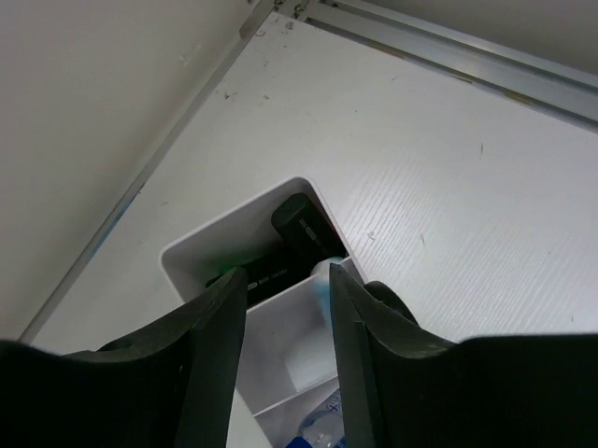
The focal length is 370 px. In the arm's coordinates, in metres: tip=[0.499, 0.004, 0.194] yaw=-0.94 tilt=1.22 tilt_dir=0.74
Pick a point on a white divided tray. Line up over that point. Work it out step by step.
White divided tray: at (287, 364)
Where the gripper would land: (352, 314)
Gap right in the picture ≈ -0.054 m
Gap up in the picture ≈ -0.038 m
Picture right, in the arm's axes = (cos(yaw), sin(yaw)) = (cos(-0.94), sin(-0.94)) = (0.590, -0.808)
Picture up, in the arm's axes = (-sin(yaw), cos(yaw)) = (0.808, 0.590)
Move = gap right × picture right + gap up × picture up = -0.054 × (0.590, -0.808) + (-0.038) × (0.808, 0.590) = (-0.063, 0.021) m
Goal = tip + move = (0.499, 0.004) + (-0.063, 0.021) = (0.436, 0.025) m
Length of the move = √((-0.063)² + 0.021²) = 0.066 m
Lined up before the move (within 0.02 m)? 0.066 ≥ 0.02, so no
